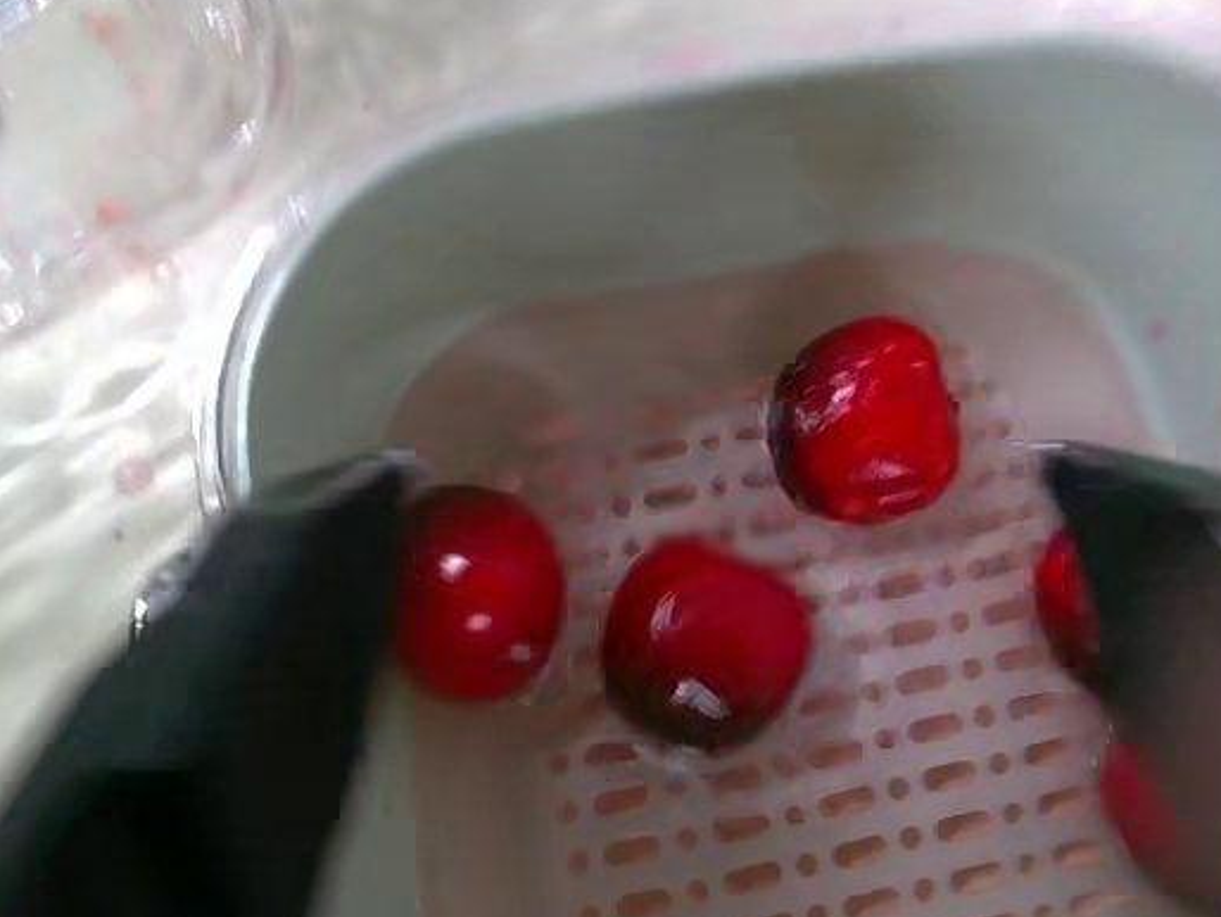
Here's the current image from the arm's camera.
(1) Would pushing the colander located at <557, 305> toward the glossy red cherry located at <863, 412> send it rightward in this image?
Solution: yes
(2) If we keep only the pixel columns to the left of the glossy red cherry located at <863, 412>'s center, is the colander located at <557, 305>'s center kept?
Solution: yes
